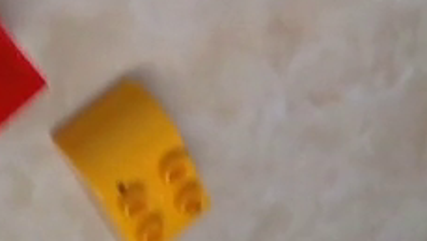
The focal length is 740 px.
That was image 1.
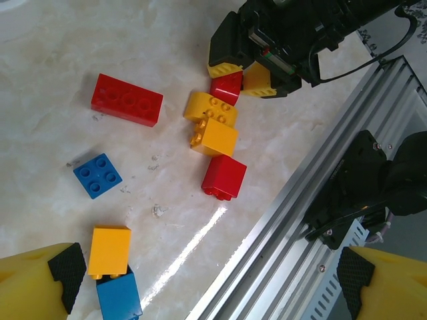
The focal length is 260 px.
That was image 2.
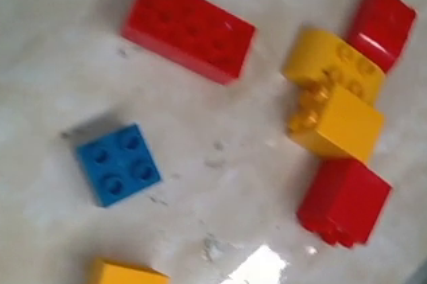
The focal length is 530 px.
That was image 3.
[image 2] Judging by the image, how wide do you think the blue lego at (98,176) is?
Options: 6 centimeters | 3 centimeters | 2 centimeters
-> 3 centimeters
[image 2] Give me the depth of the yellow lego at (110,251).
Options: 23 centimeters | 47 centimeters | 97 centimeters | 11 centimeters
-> 23 centimeters
